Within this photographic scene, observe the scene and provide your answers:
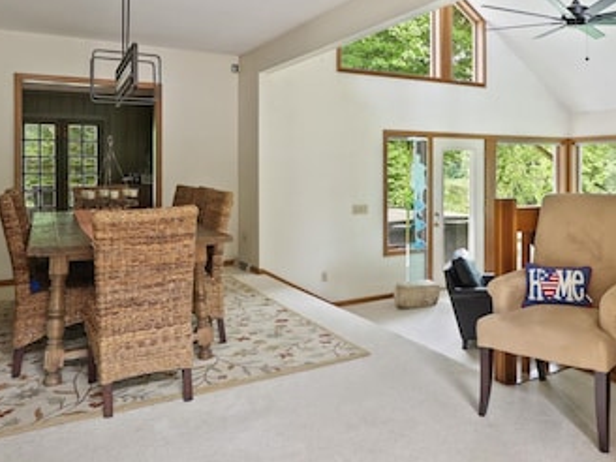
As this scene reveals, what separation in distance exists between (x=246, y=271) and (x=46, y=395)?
337cm

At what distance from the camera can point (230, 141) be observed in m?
6.88

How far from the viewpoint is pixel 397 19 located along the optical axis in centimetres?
396

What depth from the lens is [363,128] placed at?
7022mm

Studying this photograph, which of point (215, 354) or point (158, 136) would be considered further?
point (158, 136)

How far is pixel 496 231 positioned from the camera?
10.8 ft

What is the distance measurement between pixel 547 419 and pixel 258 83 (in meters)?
4.64

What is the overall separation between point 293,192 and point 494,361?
381cm

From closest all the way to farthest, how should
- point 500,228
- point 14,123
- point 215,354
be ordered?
1. point 500,228
2. point 215,354
3. point 14,123

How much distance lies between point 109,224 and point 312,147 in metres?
4.11

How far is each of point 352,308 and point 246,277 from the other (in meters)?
1.49

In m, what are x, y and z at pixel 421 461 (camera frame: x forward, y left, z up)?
(2.41, -0.45, -0.89)

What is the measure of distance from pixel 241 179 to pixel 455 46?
10.7ft

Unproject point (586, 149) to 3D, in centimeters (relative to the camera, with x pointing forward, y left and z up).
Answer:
(799, -396, 114)

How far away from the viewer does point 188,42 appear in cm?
620

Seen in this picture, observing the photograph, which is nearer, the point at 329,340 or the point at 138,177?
the point at 329,340

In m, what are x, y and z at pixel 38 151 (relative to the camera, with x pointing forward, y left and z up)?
(9.28, 3.68, 1.16)

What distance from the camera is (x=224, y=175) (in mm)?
6923

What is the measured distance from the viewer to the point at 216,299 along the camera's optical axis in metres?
4.04

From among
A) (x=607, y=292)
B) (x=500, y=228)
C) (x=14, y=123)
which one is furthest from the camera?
(x=14, y=123)

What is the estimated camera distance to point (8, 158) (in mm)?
6156

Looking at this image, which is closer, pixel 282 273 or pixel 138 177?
pixel 282 273

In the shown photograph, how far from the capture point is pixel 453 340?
6156mm
